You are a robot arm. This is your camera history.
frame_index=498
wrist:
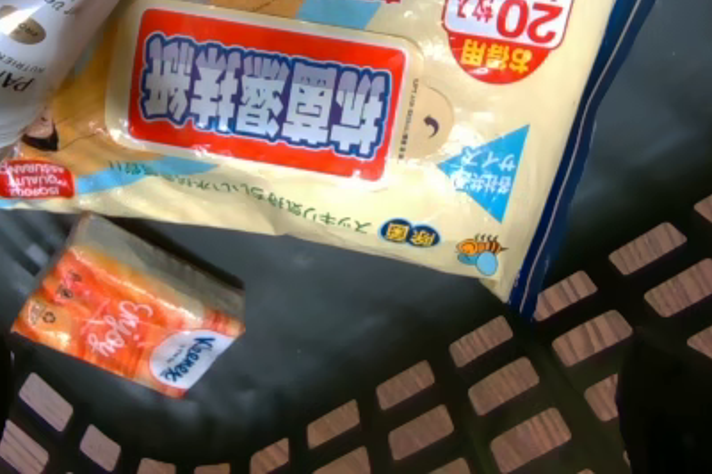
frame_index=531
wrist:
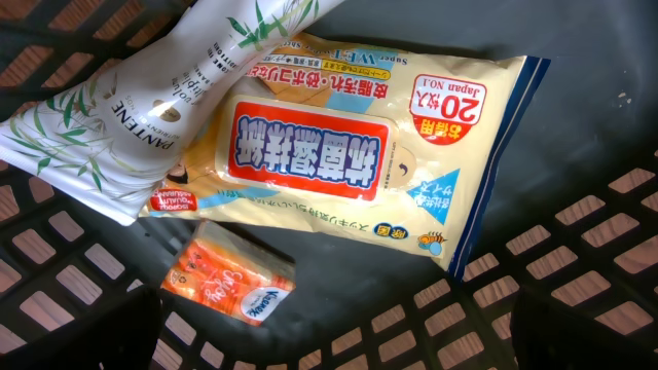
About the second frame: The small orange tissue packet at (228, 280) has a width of 5.2 cm.
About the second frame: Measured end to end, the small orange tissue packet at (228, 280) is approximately 7.2 cm.
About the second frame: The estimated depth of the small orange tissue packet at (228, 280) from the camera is 21.4 cm.
